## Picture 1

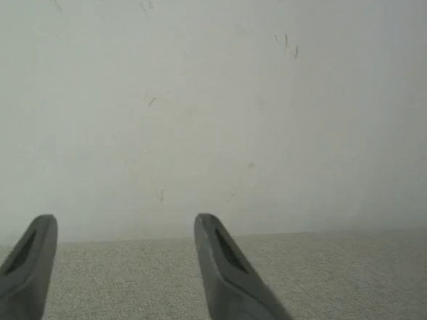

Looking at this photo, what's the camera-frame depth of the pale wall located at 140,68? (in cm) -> 40.7 cm
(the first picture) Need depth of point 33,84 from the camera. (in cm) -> 36.8 cm
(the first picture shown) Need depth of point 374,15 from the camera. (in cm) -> 49.3 cm
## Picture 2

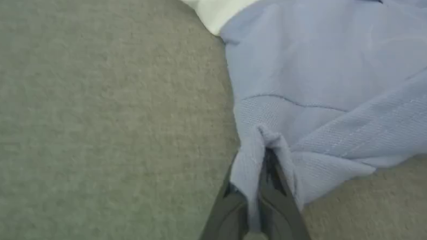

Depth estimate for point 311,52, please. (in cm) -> 17.1 cm
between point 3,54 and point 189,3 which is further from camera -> point 189,3
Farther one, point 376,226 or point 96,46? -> point 96,46
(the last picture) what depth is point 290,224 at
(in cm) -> 6.4 cm
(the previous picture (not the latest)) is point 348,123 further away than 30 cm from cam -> yes
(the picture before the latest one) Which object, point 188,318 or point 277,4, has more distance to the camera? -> point 277,4
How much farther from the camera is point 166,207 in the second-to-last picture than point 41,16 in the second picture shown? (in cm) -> 31.4 cm
